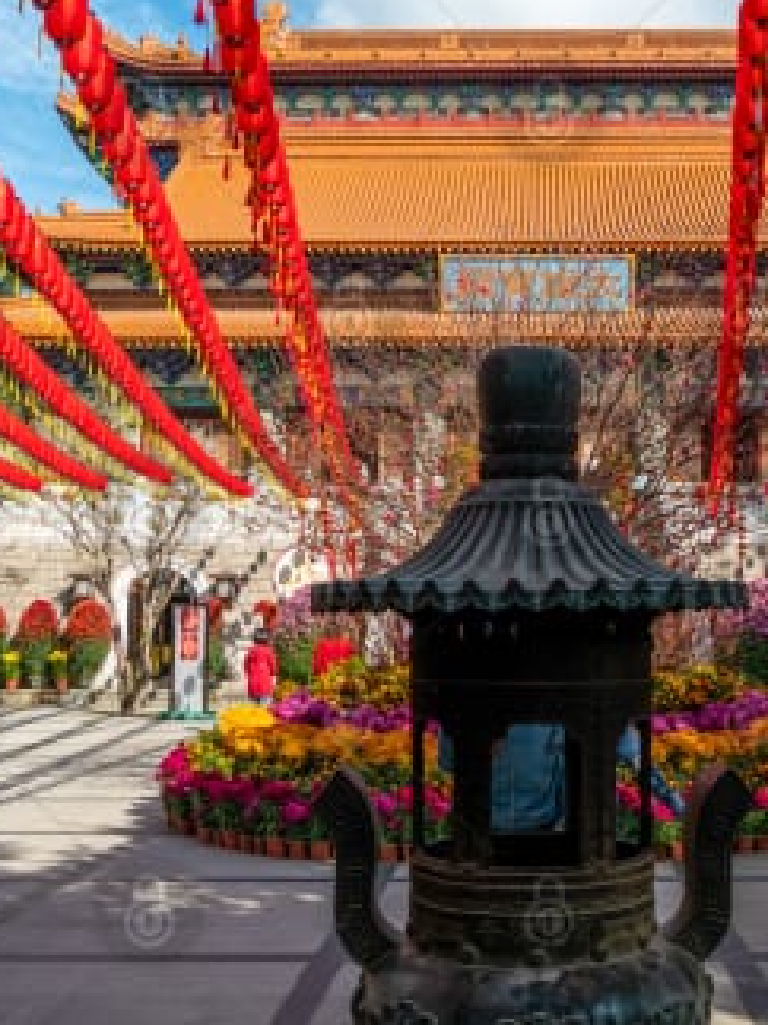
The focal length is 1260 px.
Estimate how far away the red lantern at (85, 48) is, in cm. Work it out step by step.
Edges: (76, 11), (99, 86)
Real span ~ 23.8 cm
Span in pixels = sqrt((99 - 76)**2 + (86 - 11)**2) = 78 px
Depth = focal length * real span / span in pixels = 1260 * 23.8 / 78 = 384.5 cm
